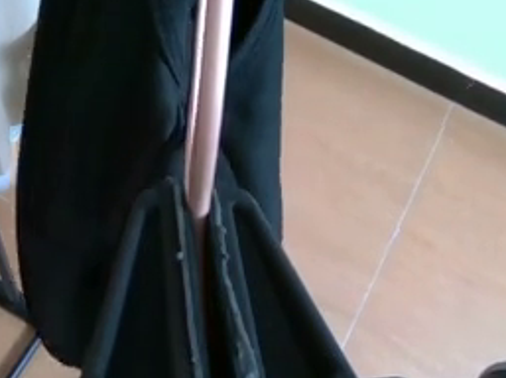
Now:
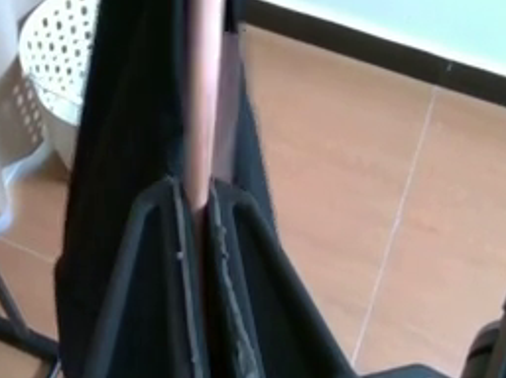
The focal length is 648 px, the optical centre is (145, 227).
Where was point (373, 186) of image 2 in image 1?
[378, 193]
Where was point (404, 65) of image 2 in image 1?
[426, 77]
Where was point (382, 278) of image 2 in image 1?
[375, 286]
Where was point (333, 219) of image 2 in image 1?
[334, 221]
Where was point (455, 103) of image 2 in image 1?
[471, 122]
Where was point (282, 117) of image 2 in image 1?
[297, 112]
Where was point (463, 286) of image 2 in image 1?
[452, 305]
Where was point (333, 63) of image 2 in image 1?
[355, 65]
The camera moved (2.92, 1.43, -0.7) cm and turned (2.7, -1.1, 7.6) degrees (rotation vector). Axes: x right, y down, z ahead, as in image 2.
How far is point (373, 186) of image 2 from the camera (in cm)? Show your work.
Same point in image 1: (378, 193)
Lens distortion: small
With the camera's turn undone = (378, 193) rotated by (-2.7, 1.1, -7.6) degrees = (387, 192)
Shift in x = 387 - 373 = 14 px
Pixels from centre = 387 - 145 = 242 px
Depth = (focal length · move right - pixels from centre · move ahead) / shift = (648 · 2.92 - 242 · (-0.7)) / 14 = (1892.16 - (-169.4)) / 14 = 2061.56 / 14 = 147.3 cm
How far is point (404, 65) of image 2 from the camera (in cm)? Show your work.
Same point in image 1: (426, 77)
Lens distortion: small
With the camera's turn undone = (426, 77) rotated by (-2.7, 1.1, -7.6) degrees = (417, 71)
Shift in x = 417 - 404 = 13 px
Pixels from centre = 417 - 145 = 272 px
Depth = (focal length · move right - pixels from centre · move ahead) / shift = (648 · 2.92 - 272 · (-0.7)) / 13 = (1892.16 - (-190.4)) / 13 = 2082.56 / 13 = 160.2 cm
